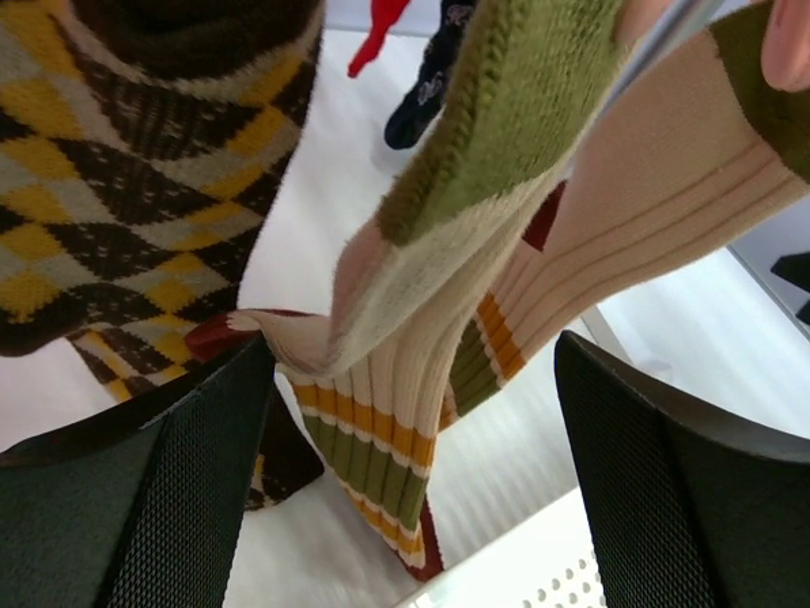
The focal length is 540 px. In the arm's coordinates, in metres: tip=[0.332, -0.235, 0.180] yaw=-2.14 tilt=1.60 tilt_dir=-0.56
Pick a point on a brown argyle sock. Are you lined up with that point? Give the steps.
Brown argyle sock: pixel (150, 76)
Going straight down, the gripper lands at: (290, 524)
Gap right in the image ≈ -0.071 m
Gap up in the image ≈ 0.002 m
Image right, in the arm's axes = (cos(yaw), sin(yaw)) = (cos(-2.14), sin(-2.14)) = (-0.539, -0.842)
Image up, in the arm's axes = (-sin(yaw), cos(yaw)) = (0.842, -0.539)
Move = gap right × image right + gap up × image up = -0.071 × (-0.539, -0.842) + 0.002 × (0.842, -0.539) = (0.040, 0.059) m
Target = tip + move = (0.332, -0.235) + (0.040, 0.059) = (0.372, -0.176) m
Length of the move = √(0.040² + 0.059²) = 0.071 m
Lined up (within 0.02 m)? 0.071 ≥ 0.02, so no
